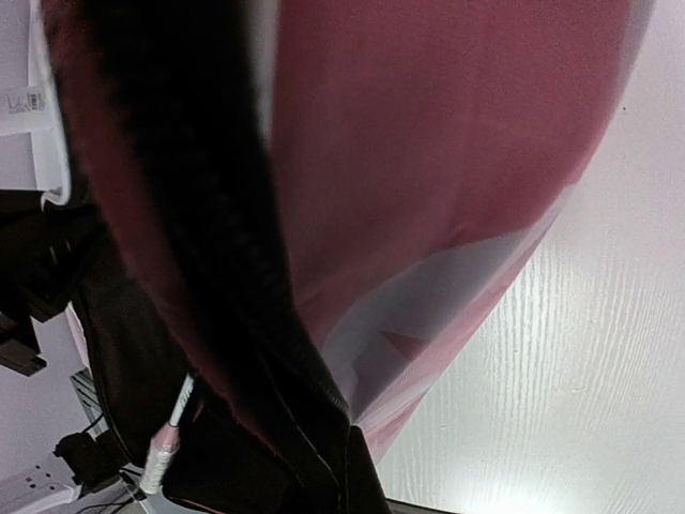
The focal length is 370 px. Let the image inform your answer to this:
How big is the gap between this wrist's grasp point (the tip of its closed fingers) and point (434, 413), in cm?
17.1

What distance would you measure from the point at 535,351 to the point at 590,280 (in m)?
0.054

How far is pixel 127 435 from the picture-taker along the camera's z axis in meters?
0.250

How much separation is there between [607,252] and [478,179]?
0.272 feet

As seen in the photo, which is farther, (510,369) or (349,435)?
(510,369)

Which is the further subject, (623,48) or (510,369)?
(510,369)

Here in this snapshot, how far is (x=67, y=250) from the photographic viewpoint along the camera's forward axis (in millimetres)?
159

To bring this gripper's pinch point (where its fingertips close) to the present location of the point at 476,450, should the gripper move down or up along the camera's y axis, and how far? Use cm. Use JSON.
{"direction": "down", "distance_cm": 8.8}

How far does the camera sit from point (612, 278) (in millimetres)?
161

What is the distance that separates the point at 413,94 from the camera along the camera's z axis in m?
0.163

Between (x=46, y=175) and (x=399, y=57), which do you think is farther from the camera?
(x=46, y=175)

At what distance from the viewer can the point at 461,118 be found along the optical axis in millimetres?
164

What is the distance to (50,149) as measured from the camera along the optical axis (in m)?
0.415

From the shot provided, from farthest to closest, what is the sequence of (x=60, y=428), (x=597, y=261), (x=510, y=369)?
(x=60, y=428) → (x=510, y=369) → (x=597, y=261)

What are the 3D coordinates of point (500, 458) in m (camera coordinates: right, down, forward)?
(0.121, 0.147, 0.223)

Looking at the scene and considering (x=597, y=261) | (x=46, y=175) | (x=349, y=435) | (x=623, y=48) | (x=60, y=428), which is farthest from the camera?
(x=60, y=428)

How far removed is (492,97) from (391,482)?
301 mm

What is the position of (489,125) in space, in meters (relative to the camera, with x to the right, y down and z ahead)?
(0.076, -0.065, 0.162)

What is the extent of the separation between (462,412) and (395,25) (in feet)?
0.781

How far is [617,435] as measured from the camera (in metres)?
0.176

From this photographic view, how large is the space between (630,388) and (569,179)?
0.137 meters

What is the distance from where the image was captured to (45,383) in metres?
0.501

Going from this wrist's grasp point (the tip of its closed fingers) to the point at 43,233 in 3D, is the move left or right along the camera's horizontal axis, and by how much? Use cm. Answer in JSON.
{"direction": "left", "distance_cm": 13.9}

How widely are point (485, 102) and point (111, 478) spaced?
61.0cm

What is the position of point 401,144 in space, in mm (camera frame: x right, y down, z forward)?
(32, -55, 171)

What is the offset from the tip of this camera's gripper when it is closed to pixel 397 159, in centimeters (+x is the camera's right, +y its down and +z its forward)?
(3.1, -10.0, 7.9)

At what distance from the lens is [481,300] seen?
0.190 meters
